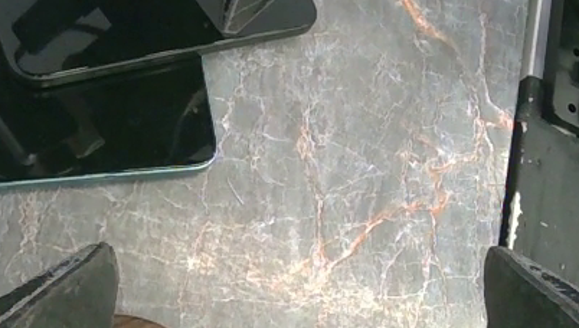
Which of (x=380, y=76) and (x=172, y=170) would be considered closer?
(x=172, y=170)

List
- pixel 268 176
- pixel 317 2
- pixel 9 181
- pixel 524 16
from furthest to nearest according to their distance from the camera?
pixel 524 16 > pixel 317 2 > pixel 268 176 > pixel 9 181

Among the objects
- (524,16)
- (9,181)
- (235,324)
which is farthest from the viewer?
(524,16)

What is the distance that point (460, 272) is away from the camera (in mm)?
322

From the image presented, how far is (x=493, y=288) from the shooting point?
139 millimetres

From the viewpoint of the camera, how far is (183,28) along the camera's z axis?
0.29 m

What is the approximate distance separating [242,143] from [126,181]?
0.189 feet

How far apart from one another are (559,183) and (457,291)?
0.329 ft

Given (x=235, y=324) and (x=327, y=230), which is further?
(x=327, y=230)

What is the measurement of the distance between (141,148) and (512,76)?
0.742ft

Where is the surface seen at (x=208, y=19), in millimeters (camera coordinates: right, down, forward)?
(-38, -68, 298)

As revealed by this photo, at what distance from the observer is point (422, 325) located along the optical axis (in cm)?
30.6

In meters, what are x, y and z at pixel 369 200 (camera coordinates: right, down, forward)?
(0.041, 0.019, 0.314)

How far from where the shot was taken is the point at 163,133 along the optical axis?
0.28 metres

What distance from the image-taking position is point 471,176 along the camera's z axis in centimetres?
34.1

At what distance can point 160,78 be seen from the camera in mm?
283

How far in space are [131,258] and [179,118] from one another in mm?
65

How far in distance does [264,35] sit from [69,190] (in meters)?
0.12

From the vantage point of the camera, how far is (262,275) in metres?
0.28

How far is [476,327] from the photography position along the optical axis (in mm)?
316

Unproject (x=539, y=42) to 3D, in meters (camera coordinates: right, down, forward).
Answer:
(0.156, -0.076, 0.386)

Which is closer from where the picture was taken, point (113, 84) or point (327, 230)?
point (113, 84)

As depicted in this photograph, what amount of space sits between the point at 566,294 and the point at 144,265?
0.20 meters
